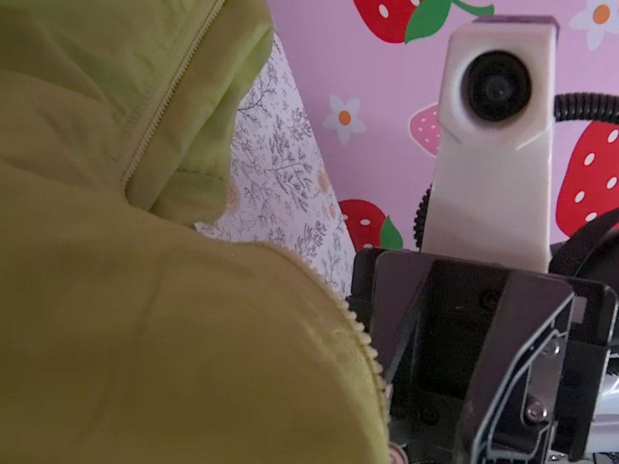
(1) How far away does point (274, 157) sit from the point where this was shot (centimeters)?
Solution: About 52.5 cm.
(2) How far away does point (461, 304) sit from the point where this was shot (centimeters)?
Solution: About 14.3 cm.
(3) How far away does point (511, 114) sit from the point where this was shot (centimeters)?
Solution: About 13.5 cm.
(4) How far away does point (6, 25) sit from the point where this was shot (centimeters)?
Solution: About 24.2 cm.
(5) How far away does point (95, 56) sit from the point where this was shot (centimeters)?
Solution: About 26.7 cm.
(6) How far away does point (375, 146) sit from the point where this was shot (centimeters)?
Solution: About 67.7 cm.
